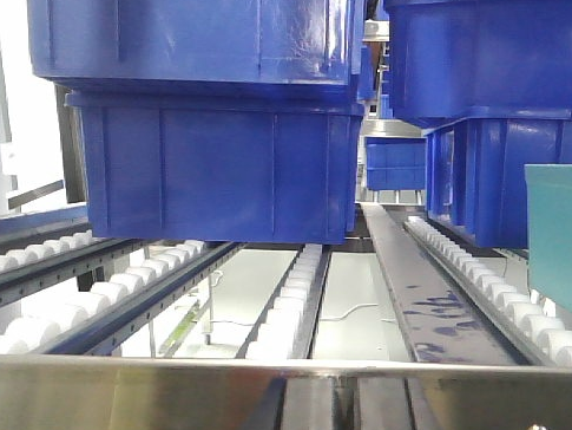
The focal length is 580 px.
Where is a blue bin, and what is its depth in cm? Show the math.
Position in the image: (181, 168)
Endpoints: (85, 164), (355, 172)
Size in pixels = √((355 − 85)² + (172 − 164)²) = 270 px
Real size ≈ 32.0 cm
Depth = focal length × real size / size in pixels = 580 × 32.0 / 270 = 68.7 cm
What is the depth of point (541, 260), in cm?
46.1
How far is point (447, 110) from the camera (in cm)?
78.9
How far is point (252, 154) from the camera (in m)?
0.697
